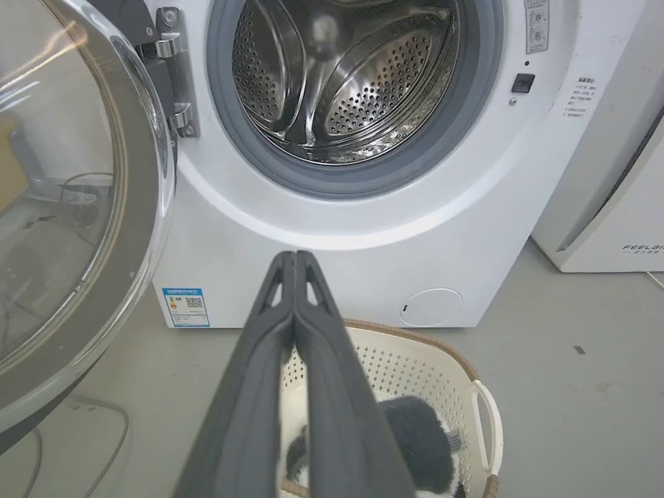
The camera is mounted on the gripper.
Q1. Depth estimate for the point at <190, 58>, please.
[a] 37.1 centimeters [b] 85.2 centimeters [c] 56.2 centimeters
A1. a

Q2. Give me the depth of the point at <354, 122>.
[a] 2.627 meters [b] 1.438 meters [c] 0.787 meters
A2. c

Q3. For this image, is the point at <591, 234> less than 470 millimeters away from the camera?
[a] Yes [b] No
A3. b

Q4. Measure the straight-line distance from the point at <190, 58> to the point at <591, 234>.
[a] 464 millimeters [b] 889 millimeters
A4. b

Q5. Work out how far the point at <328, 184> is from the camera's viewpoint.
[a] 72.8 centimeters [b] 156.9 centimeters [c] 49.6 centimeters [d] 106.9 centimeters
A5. c

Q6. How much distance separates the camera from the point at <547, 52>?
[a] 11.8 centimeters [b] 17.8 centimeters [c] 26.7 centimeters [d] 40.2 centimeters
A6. d

